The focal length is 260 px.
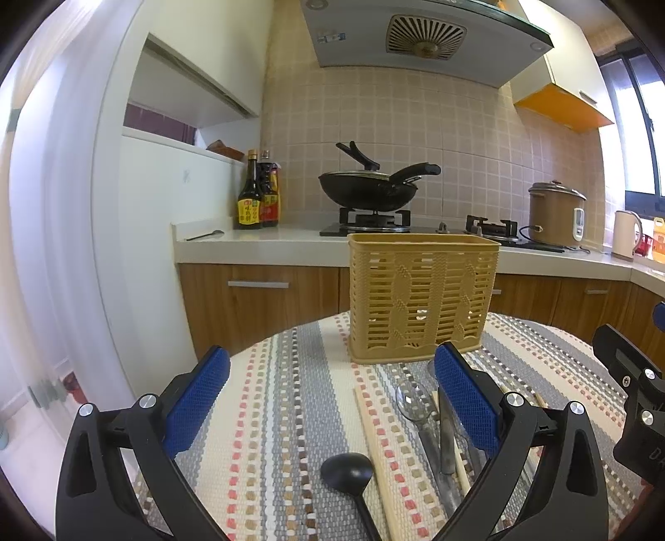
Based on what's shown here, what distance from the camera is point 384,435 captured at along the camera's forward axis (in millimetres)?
188

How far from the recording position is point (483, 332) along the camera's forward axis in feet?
1.126

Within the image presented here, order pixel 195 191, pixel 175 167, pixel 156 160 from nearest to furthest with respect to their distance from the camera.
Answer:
1. pixel 156 160
2. pixel 175 167
3. pixel 195 191

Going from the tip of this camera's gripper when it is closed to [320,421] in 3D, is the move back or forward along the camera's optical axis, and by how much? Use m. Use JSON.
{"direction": "forward", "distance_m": 0.078}

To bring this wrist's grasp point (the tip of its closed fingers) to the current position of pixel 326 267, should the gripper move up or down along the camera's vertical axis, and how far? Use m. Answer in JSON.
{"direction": "up", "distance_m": 0.052}

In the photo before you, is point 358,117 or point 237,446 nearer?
point 237,446

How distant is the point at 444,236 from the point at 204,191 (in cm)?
64.5

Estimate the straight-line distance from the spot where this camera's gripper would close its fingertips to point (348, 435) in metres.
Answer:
0.121

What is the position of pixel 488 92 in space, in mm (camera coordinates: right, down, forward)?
(764, -899, 836)

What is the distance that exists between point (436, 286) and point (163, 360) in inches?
23.23

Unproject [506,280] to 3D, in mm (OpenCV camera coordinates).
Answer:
(403, 10, 492)

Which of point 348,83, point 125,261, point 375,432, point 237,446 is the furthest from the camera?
point 348,83

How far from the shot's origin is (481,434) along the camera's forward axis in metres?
0.060

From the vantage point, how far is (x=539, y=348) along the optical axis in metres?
0.273

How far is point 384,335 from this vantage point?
286 millimetres

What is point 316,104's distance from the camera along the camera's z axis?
3.115 ft

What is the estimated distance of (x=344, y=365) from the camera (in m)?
0.295

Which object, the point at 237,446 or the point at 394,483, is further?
the point at 237,446

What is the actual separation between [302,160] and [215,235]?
579 mm

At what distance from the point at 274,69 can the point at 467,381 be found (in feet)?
4.455

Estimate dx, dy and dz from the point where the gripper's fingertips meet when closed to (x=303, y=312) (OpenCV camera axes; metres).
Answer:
(-0.064, 0.046, 0.426)

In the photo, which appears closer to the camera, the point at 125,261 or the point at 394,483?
the point at 394,483

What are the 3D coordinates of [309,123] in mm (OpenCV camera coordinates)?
(-103, -666, 979)

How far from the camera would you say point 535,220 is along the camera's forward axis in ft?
2.550

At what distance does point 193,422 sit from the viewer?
2.71 inches

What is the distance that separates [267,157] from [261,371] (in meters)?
0.834

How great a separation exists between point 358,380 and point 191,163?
25.60 inches
